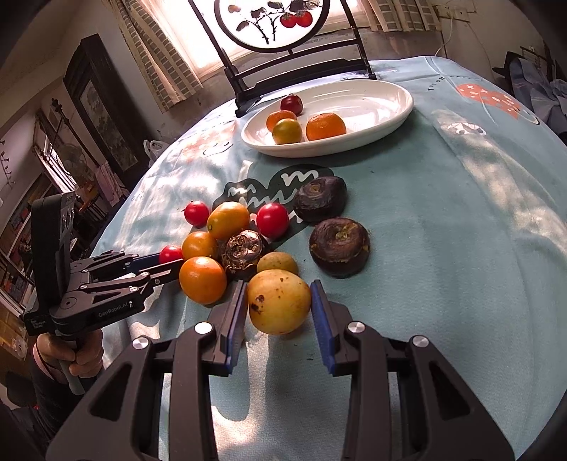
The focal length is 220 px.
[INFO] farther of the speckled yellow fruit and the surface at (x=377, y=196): The surface at (x=377, y=196)
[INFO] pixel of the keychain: Not visible
